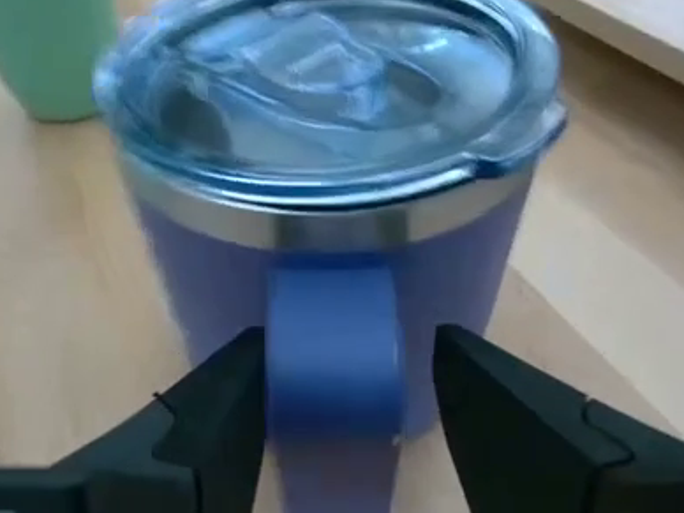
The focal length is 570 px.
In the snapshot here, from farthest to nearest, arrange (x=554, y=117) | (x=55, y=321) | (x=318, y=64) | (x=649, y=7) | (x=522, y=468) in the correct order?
(x=649, y=7), (x=55, y=321), (x=318, y=64), (x=554, y=117), (x=522, y=468)

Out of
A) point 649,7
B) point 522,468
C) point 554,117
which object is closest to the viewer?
point 522,468

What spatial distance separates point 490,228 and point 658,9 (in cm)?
21.3

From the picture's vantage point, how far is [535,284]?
0.214 meters

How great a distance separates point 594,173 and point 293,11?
0.543 ft

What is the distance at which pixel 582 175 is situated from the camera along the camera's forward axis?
25.6cm

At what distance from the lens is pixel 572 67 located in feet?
1.033

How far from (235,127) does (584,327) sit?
0.476 ft

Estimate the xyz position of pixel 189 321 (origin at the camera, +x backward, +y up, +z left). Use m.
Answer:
(-0.136, -0.016, 0.037)

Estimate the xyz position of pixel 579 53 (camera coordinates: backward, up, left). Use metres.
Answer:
(-0.325, 0.113, -0.131)

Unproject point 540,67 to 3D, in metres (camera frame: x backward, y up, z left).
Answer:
(-0.113, 0.037, -0.038)

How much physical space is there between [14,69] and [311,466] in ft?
0.831

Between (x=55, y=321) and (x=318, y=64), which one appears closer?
(x=318, y=64)

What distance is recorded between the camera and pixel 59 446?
16.9 centimetres

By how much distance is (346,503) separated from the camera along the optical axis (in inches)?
4.46

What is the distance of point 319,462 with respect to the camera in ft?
0.323

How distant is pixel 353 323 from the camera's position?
9.2cm

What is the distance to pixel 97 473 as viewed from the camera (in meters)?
0.035

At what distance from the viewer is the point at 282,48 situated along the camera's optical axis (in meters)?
0.133

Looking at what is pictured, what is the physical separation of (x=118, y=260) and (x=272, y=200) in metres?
0.151

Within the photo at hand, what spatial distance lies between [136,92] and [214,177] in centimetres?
4.0

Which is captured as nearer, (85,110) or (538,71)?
(538,71)

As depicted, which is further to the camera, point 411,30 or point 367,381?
point 411,30
